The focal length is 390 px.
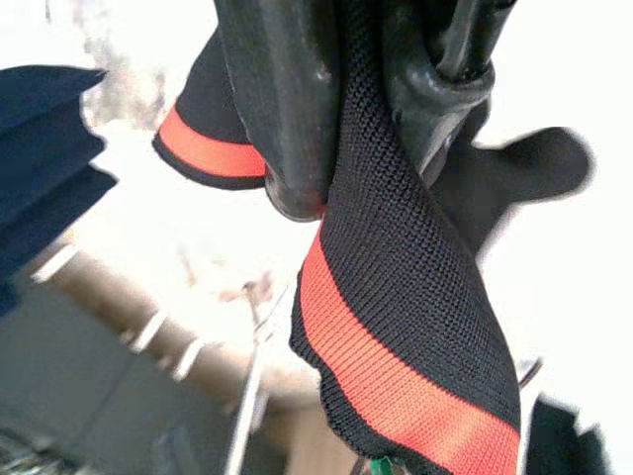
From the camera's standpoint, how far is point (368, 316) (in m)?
0.065

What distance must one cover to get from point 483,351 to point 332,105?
0.047 meters

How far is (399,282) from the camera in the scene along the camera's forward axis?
62 mm

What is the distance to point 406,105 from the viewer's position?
0.188 ft

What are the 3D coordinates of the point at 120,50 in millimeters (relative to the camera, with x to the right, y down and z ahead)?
(-446, -440, 880)

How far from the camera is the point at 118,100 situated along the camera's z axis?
0.952 metres

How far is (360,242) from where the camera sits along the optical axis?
0.062m

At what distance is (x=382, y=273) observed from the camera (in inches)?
2.45

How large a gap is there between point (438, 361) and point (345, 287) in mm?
19

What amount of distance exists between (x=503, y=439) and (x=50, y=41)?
3.835 ft

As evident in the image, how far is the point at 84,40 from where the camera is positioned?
2.889 feet

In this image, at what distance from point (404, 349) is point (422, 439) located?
0.018 metres

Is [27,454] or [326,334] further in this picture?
[27,454]

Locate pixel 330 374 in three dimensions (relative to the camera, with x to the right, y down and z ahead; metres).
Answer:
(0.003, 0.024, 0.073)

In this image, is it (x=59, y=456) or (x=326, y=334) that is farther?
(x=59, y=456)

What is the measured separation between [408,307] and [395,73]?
3.5cm

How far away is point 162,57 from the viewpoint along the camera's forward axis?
2.857 ft

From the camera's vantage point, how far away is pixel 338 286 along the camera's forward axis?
0.066 meters

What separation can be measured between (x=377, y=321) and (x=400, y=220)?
0.057 ft

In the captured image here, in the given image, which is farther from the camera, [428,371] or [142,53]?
[142,53]

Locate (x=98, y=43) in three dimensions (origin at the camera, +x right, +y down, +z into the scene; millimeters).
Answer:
(-495, -458, 879)
